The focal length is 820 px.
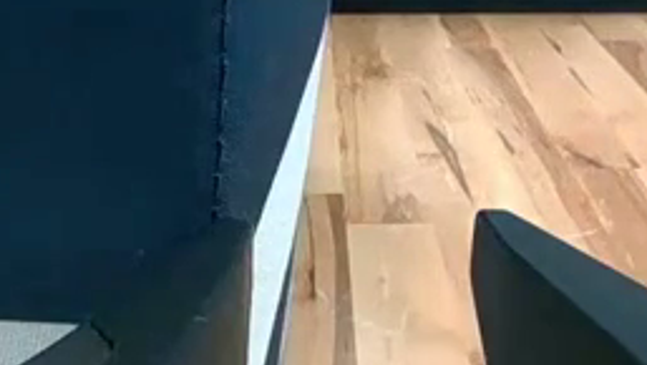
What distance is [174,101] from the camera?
3.81 inches

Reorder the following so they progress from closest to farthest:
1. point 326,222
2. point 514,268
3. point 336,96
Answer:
point 514,268 < point 326,222 < point 336,96

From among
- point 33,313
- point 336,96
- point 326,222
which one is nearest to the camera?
point 33,313

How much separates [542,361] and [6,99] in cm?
6.7

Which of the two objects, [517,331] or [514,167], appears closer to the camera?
[517,331]

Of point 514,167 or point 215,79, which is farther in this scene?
point 514,167

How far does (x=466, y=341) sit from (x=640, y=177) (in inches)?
6.70

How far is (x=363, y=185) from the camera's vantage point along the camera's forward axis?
432 millimetres

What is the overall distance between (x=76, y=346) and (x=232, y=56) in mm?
42

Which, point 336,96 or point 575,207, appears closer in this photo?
point 575,207

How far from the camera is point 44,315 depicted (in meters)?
0.111

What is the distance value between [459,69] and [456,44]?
47 millimetres

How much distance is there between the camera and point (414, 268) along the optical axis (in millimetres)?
375

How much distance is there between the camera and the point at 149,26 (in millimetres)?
93

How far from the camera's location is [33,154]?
100 millimetres

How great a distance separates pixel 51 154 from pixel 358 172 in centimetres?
34.6

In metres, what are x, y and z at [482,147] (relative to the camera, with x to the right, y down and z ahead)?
(0.090, -0.021, 0.469)

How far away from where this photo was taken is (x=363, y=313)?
349mm

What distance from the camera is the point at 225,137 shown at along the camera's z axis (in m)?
0.101

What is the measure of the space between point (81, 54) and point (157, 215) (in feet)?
0.074

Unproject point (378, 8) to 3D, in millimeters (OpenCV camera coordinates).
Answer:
(47, -149, 688)

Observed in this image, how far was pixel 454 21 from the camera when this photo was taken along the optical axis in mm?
651

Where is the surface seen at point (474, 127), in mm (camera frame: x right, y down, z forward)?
(90, -34, 490)
